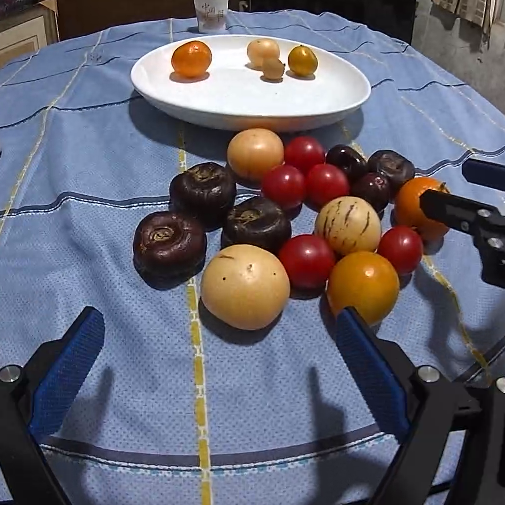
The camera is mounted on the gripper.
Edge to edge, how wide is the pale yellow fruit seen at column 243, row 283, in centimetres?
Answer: about 4.0 cm
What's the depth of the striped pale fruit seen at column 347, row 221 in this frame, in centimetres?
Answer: about 15.5 cm
